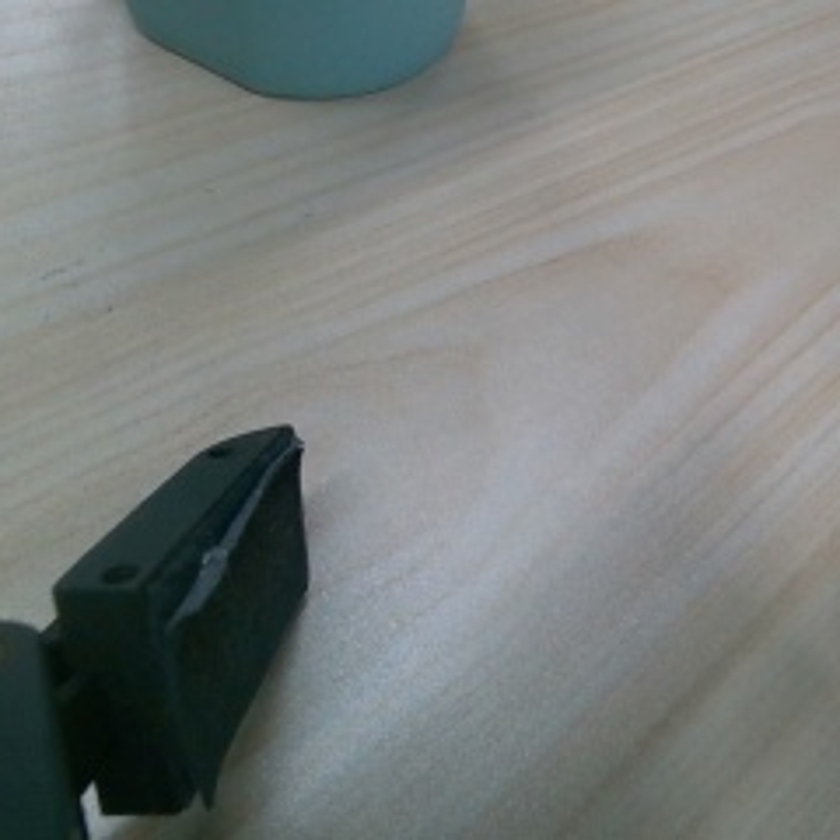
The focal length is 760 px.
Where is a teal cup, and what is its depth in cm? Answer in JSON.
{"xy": [295, 47], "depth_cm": 13.9}
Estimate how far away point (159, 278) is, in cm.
12.4
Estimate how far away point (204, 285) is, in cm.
12.5
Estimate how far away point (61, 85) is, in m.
0.14
